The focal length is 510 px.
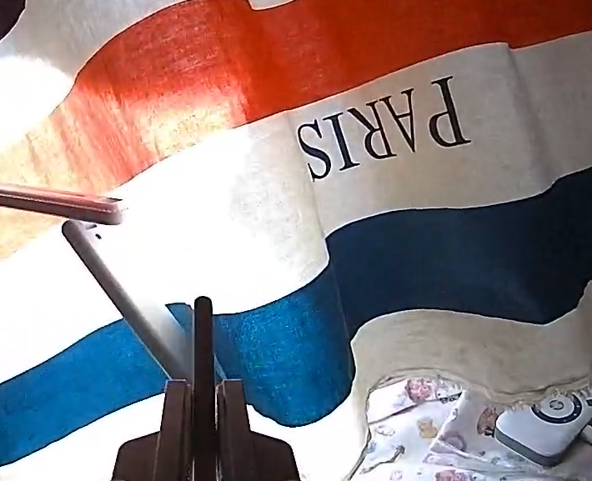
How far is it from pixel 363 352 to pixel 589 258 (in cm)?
16.1

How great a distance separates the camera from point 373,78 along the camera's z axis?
275 mm

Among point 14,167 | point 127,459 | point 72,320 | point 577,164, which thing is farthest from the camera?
point 72,320

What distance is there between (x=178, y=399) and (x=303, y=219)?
149 millimetres

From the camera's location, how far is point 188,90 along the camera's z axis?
219 millimetres

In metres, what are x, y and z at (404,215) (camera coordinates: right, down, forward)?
(0.066, -0.015, 0.304)

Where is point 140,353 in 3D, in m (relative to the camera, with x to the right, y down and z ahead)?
(-0.109, 0.081, 0.344)

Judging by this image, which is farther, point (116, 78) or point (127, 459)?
point (116, 78)

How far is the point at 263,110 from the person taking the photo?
23.6 cm

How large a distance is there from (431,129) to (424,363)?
155mm

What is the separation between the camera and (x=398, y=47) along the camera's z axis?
251mm

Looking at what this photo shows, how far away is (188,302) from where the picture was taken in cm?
25.9

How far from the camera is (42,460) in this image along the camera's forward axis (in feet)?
1.121

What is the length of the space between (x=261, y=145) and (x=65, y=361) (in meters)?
0.223

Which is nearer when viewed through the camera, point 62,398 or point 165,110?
point 165,110

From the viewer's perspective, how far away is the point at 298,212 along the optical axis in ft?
0.798

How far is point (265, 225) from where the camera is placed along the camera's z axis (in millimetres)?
232

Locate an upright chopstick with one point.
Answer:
(203, 343)
